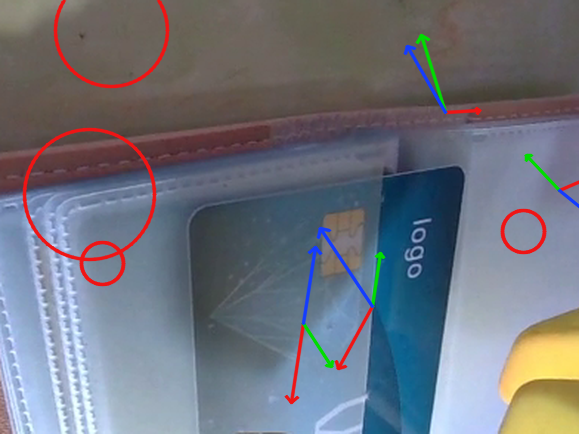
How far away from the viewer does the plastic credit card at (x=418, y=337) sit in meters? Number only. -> 0.114
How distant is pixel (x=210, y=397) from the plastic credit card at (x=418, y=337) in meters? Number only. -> 0.044
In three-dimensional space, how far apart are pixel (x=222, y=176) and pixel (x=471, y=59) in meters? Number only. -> 0.064
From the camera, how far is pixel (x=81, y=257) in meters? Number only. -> 0.077
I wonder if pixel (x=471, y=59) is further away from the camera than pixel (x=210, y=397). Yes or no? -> Yes.
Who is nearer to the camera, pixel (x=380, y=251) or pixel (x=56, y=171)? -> pixel (x=56, y=171)
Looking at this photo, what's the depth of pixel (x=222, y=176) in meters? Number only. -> 0.083
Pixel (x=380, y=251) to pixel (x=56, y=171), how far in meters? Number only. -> 0.055
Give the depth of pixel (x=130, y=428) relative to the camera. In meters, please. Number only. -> 0.088
